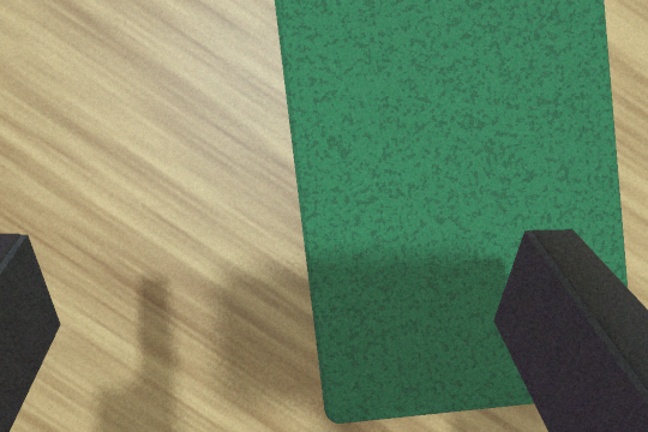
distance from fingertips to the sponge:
5.0 cm
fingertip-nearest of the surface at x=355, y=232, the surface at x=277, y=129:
the surface at x=355, y=232
